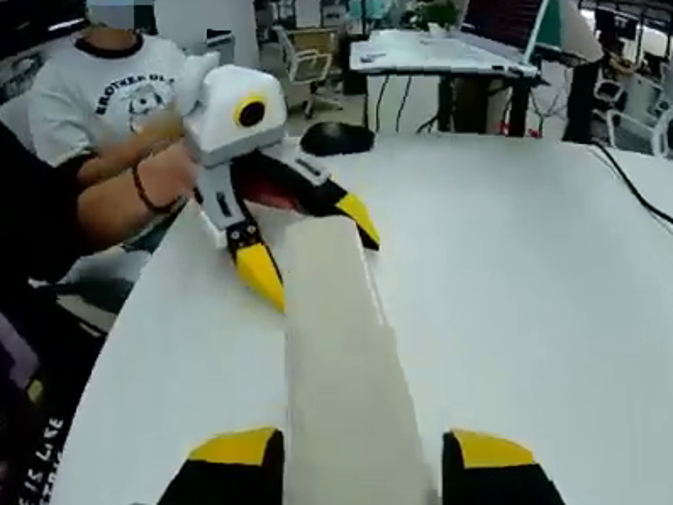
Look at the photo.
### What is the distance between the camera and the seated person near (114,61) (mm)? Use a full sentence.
By my estimate, the seated person near (114,61) is 461 millimetres from the camera.

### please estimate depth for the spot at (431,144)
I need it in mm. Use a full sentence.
From where the picture was taken, the spot at (431,144) is about 463 millimetres away.

